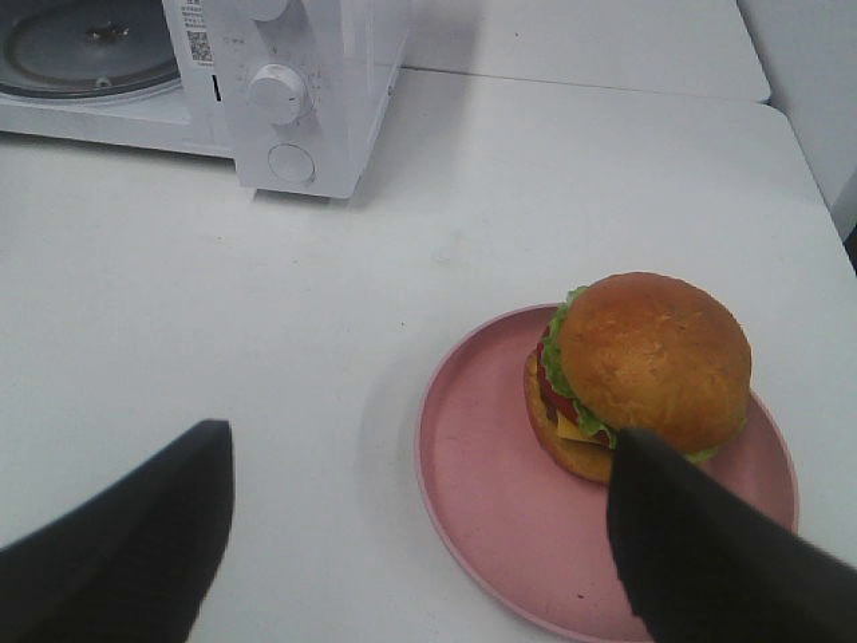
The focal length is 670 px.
<question>Looking down the gripper's axis, how far ahead of the tips is the burger @ <642, 377>, in mm?</question>
<answer>174 millimetres</answer>
<question>lateral delta fingertips to the round pink plate @ <536, 524>
Use mm.</question>
<answer>Right by 61 millimetres</answer>
<question>From the wrist camera, does the burger @ <642, 377> show up left or right of the gripper?</question>
<answer>Right</answer>
<question>As seen by the hand camera, should the hand move up or down to line up on the round pink plate @ <536, 524>?</question>
<answer>Down</answer>
<question>Suppose you drive the end effector forward by 110 millimetres. Would you still come up short of the round pink plate @ <536, 524>?</question>
<answer>Yep</answer>
